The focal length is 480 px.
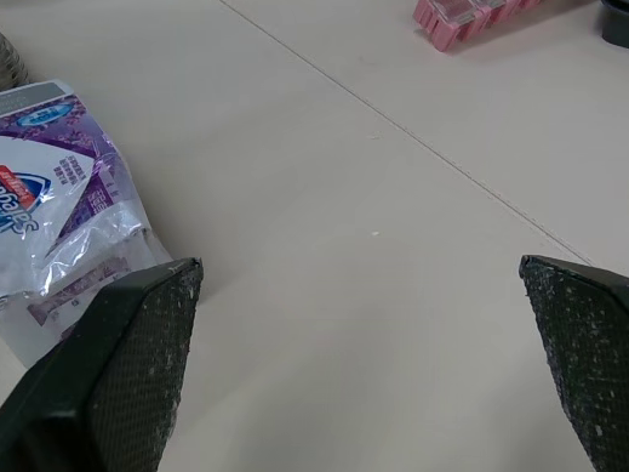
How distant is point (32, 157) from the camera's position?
0.560ft

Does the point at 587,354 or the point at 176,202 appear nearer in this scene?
the point at 587,354

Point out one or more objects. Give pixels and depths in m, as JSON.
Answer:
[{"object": "soap pack", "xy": [38, 220], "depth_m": 0.152}]

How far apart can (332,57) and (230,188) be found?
0.125 m

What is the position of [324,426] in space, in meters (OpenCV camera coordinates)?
(0.003, 0.056, 0.138)

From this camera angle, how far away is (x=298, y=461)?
0.131 metres

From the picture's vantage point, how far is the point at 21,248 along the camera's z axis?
0.145 m

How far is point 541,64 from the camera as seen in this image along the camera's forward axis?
0.294 metres

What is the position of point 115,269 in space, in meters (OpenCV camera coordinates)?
(-0.061, 0.010, 0.146)

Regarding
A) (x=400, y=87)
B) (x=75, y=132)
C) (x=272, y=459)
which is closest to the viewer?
(x=272, y=459)

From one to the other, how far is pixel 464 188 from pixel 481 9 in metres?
0.132

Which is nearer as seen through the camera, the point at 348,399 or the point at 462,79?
the point at 348,399

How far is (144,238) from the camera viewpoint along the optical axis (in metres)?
0.149

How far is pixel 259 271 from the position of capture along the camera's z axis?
180 mm

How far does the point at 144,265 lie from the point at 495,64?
0.815 feet

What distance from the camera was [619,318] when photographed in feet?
0.224

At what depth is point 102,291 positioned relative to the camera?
0.075 metres

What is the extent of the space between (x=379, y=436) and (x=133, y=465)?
0.086m
